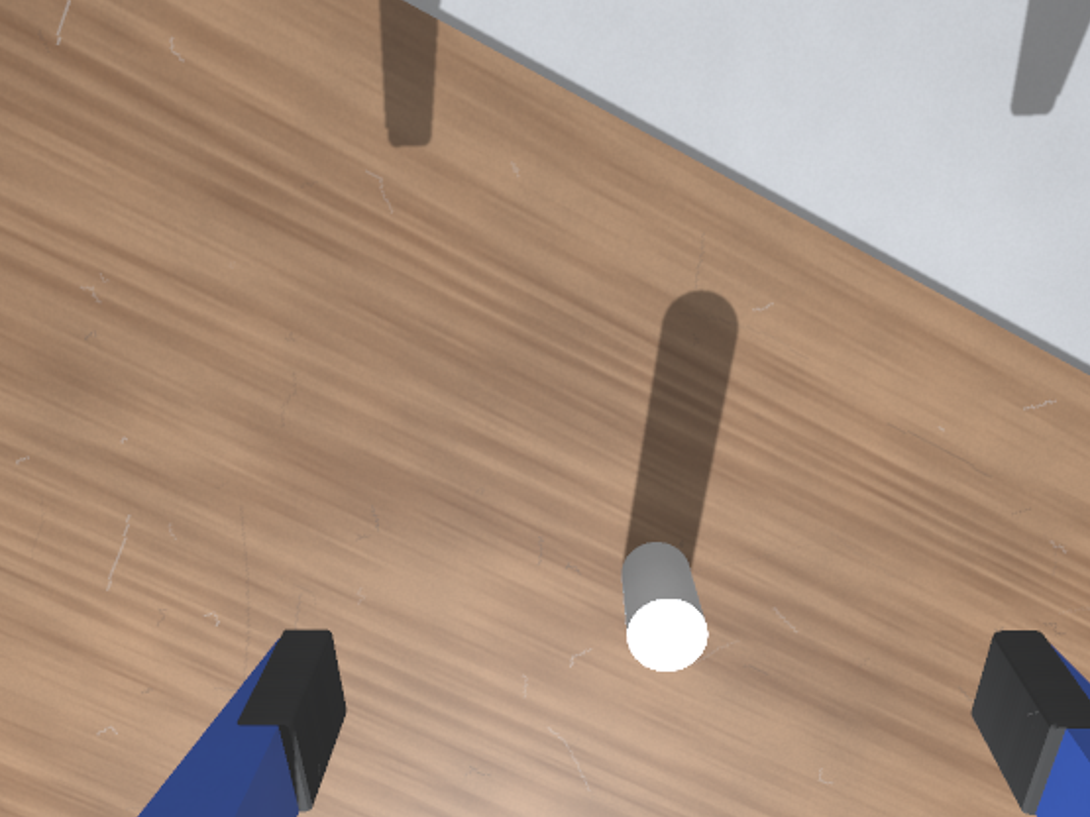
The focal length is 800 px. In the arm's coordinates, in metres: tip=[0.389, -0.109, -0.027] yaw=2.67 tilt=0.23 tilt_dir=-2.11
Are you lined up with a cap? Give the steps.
Cap: pixel (662, 607)
Going straight down, the gripper lands at: (649, 610)
Error right in the picture ≈ 0.002 m
Error up in the picture ≈ 0.000 m
Picture right, in the arm's axes = (cos(yaw), sin(yaw)) = (cos(2.67), sin(2.67)) = (-0.891, 0.454)
Picture up, in the arm's axes = (-sin(yaw), cos(yaw)) = (-0.454, -0.891)
Move = error right × picture right + error up × picture up = 0.002 × (-0.891, 0.454) + 0.000 × (-0.454, -0.891) = (-0.002, 0.001) m
Target = tip + move = (0.389, -0.109) + (-0.002, 0.001) = (0.387, -0.108) m
Distance to move = √((-0.002)² + 0.001²) = 0.002 m
Lined up (within 0.02 m)? 0.002 < 0.02, so yes
